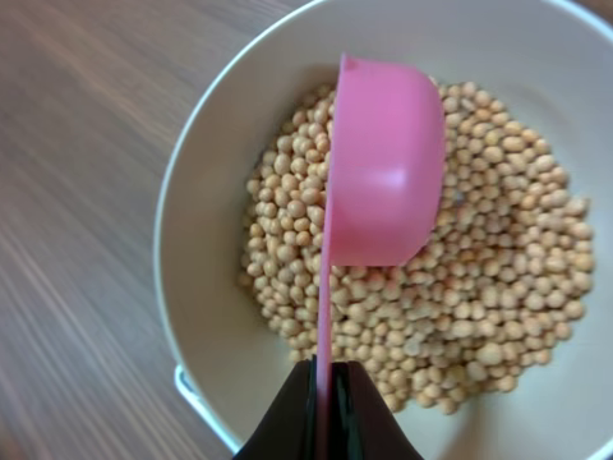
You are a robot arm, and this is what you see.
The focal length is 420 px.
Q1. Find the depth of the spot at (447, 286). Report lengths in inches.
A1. approx. 6.2 in

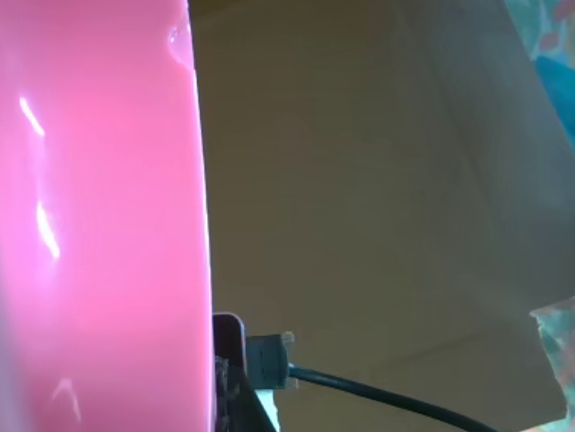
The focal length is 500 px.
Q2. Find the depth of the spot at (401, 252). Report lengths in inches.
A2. approx. 30.6 in

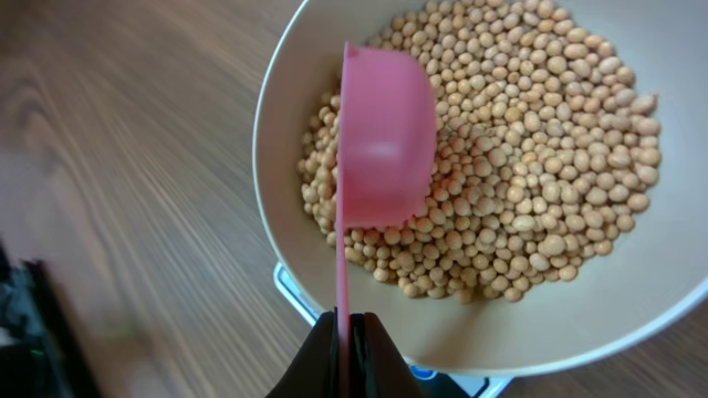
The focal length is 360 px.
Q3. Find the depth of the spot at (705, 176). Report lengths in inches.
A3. approx. 4.1 in

